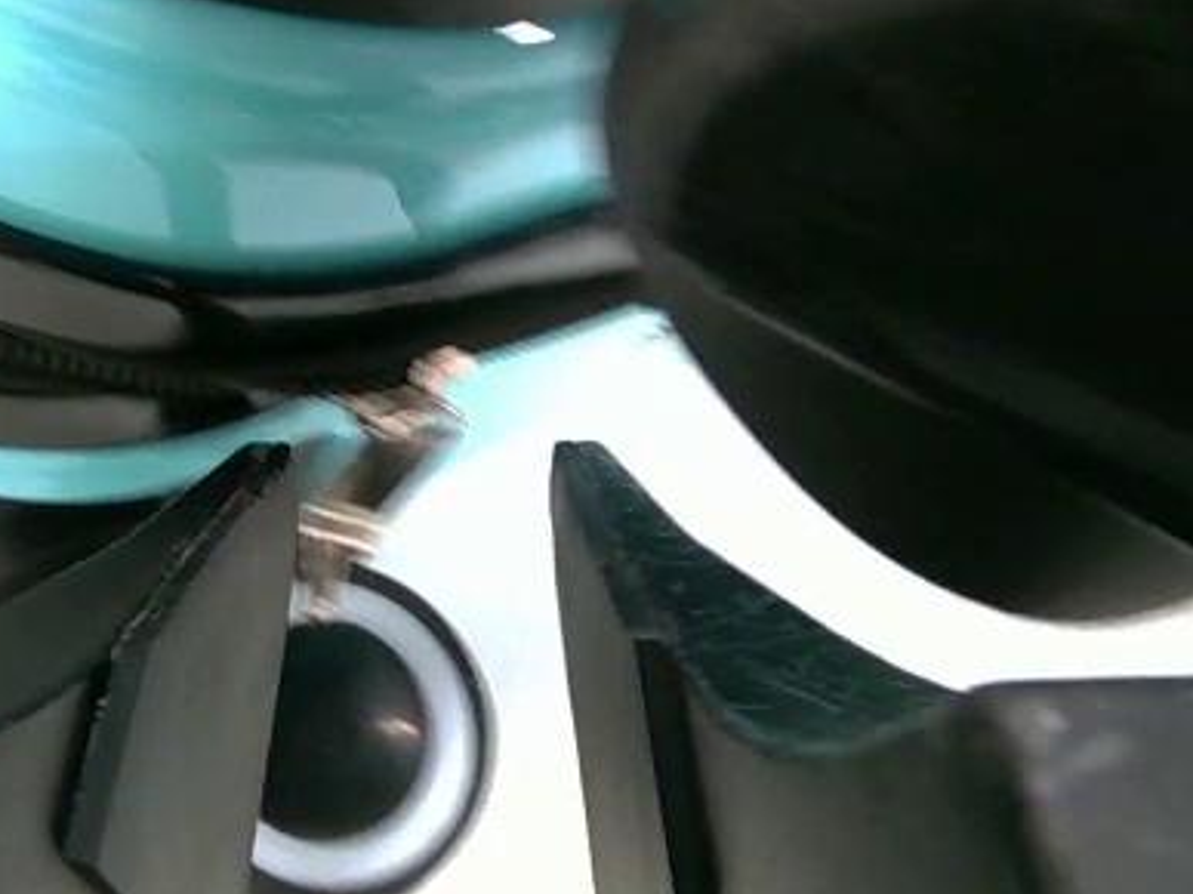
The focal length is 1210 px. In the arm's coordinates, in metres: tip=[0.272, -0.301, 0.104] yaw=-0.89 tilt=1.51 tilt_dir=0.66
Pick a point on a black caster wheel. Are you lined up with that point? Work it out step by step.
Black caster wheel: pixel (383, 821)
Where the gripper would land if lowered vertically: (274, 703)
Gap right in the image ≈ 0.020 m
Gap up in the image ≈ -0.020 m
Image right, in the arm's axes = (cos(yaw), sin(yaw)) = (cos(-0.89), sin(-0.89)) = (0.629, -0.777)
Image up, in the arm's axes = (-sin(yaw), cos(yaw)) = (0.777, 0.629)
Move = gap right × image right + gap up × image up = 0.020 × (0.629, -0.777) + (-0.020) × (0.777, 0.629) = (-0.003, -0.028) m
Target = tip + move = (0.272, -0.301) + (-0.003, -0.028) = (0.269, -0.329) m
Length of the move = √((-0.003)² + (-0.028)²) = 0.028 m
Lined up (within 0.02 m)? 0.028 ≥ 0.02, so no
